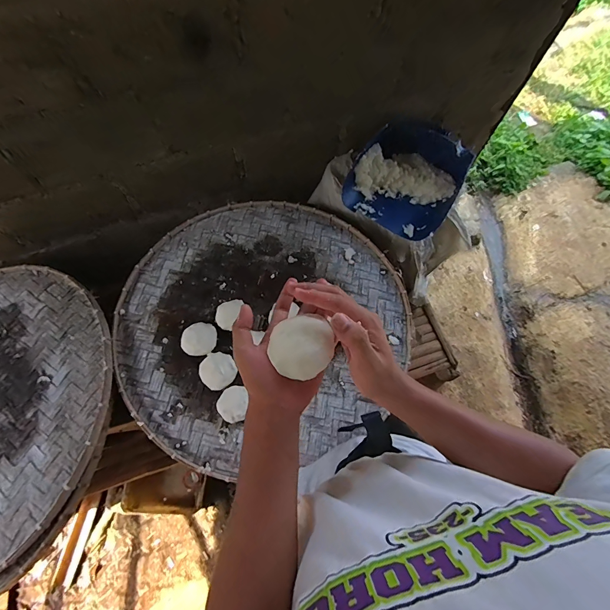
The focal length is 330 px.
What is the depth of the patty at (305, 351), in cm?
36.7
